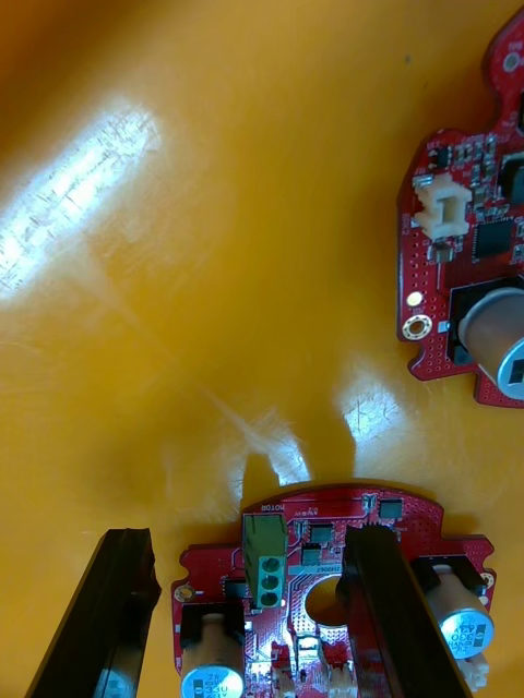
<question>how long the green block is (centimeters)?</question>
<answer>2.2</answer>
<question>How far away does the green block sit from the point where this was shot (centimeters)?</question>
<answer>10.4</answer>
